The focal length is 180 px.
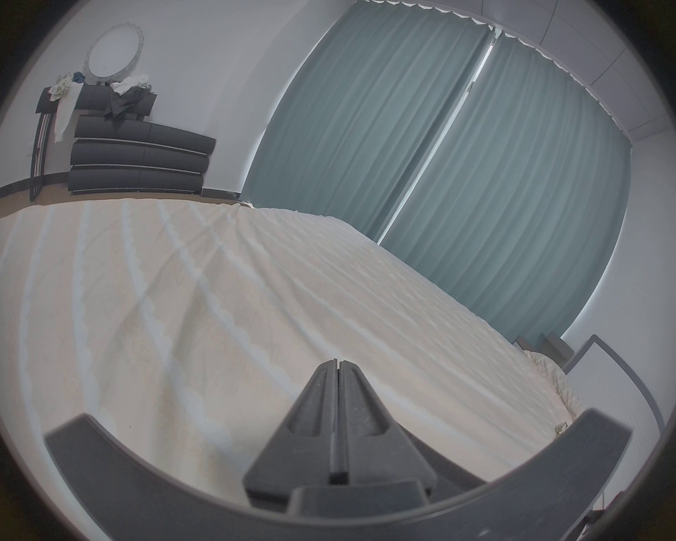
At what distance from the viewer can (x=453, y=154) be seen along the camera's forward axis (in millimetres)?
1001

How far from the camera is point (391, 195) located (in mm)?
1241

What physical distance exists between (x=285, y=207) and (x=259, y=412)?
5.670ft

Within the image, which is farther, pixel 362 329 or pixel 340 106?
pixel 340 106

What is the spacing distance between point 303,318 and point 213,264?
0.153 metres

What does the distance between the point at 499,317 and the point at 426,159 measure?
128.3 centimetres

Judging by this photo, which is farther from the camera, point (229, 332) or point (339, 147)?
point (339, 147)

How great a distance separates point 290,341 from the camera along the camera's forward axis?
0.652 feet

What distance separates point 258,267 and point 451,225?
1278 millimetres

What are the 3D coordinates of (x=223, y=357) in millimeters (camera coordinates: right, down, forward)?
(-104, 80, 141)

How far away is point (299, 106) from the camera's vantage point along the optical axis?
135.3cm

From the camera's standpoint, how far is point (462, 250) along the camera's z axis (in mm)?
1121

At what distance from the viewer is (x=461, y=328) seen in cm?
54.0

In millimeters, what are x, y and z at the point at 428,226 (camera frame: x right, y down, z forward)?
(643, -307, 1187)

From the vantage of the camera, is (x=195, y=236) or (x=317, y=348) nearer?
(x=317, y=348)

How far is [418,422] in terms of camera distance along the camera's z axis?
0.168 m

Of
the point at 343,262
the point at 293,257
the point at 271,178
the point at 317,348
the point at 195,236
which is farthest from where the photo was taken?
the point at 271,178

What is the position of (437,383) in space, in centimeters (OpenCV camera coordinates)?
(16.5, 18.5, 24.7)

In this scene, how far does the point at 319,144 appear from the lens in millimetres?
1378

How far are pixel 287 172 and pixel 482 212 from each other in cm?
164.3

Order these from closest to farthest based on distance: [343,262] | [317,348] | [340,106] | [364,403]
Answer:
[364,403] → [317,348] → [343,262] → [340,106]

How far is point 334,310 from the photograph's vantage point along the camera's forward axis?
0.293 meters

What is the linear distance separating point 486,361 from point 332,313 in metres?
0.497
